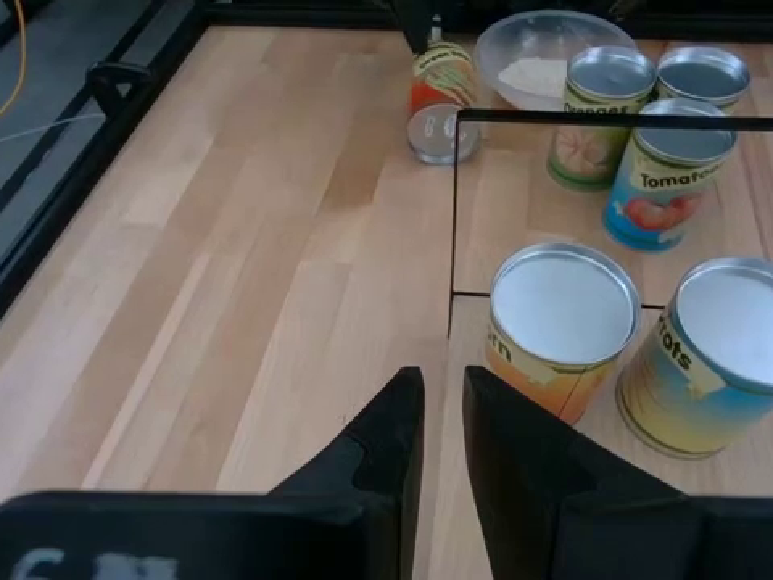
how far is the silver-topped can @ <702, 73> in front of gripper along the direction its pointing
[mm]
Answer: Still 342 millimeters.
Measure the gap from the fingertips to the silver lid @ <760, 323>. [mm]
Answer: The silver lid @ <760, 323> is 199 millimeters away.
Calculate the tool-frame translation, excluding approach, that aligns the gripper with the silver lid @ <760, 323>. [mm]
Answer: The gripper should go 156 millimeters right and 36 millimeters down.
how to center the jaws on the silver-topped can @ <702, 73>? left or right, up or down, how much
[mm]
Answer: Just 232 millimeters right and 80 millimeters up.
